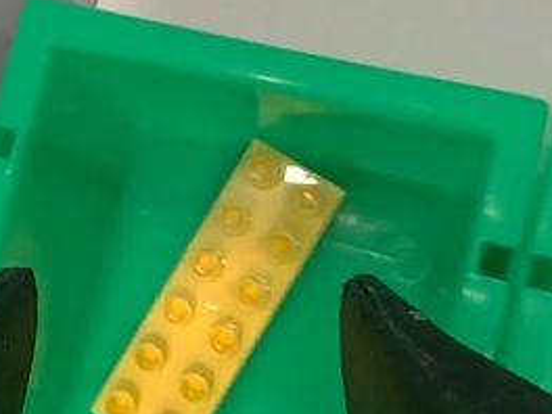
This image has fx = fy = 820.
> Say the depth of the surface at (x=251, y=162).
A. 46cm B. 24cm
B
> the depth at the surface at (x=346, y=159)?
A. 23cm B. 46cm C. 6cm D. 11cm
A
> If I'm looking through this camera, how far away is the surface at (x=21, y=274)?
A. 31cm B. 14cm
B
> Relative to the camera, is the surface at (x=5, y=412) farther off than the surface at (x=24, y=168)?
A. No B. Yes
A
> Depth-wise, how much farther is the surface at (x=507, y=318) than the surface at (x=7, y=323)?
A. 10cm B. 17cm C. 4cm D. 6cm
C
